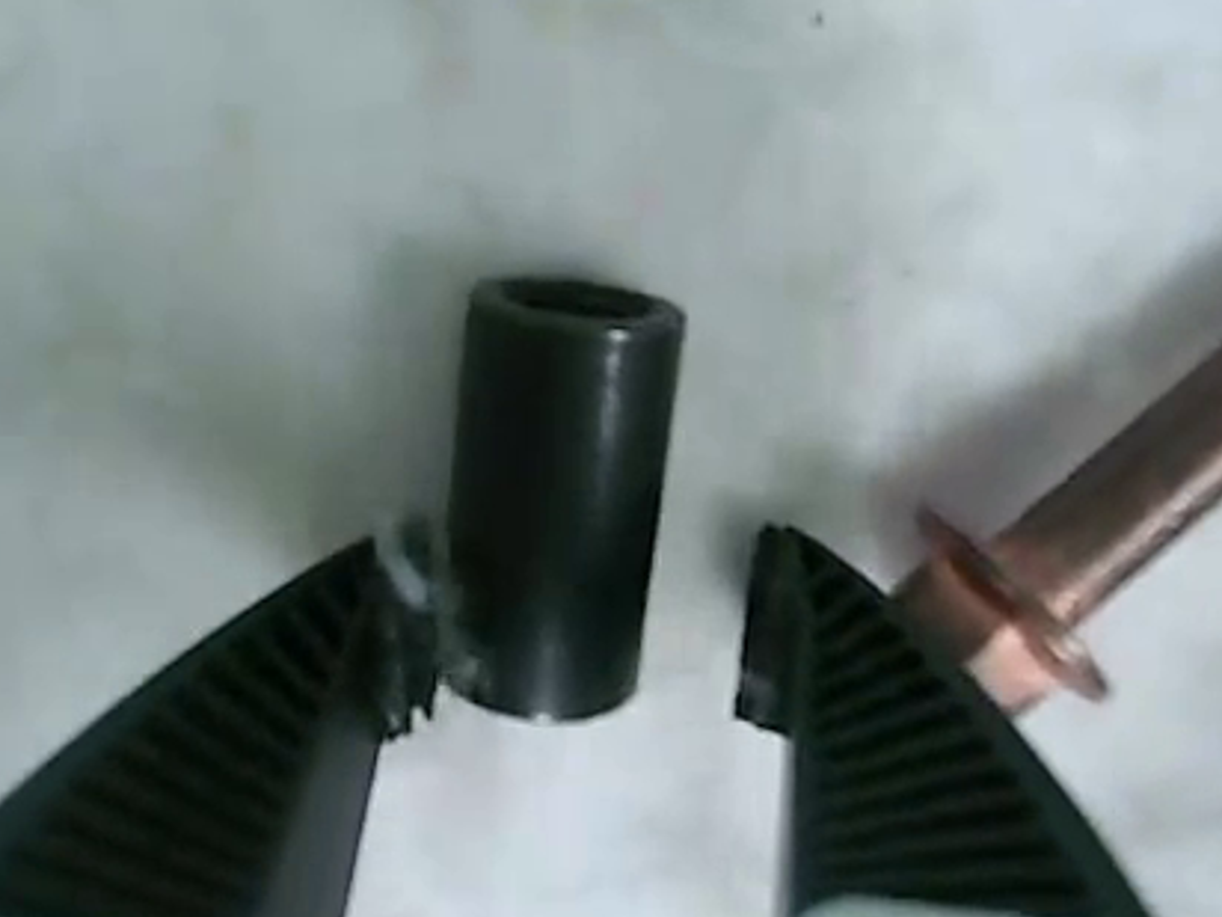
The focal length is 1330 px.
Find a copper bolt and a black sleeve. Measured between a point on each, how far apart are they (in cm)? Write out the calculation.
Copper bolt: pixel (1211, 434), depth ~ 10.9 cm
Black sleeve: pixel (562, 491), depth ~ 11.0 cm
Difference in the image plane ~ 5.3 cm
Depth difference = 11.0 - 10.9 = 0.1 cm
Straight-line distance = sqrt(difference in the image plane**2 + depth difference**2) = sqrt(5.3**2 + 0.1**2) = 5.3 cm
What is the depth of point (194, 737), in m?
0.098
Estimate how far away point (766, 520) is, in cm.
11.9
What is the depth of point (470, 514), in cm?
11.4
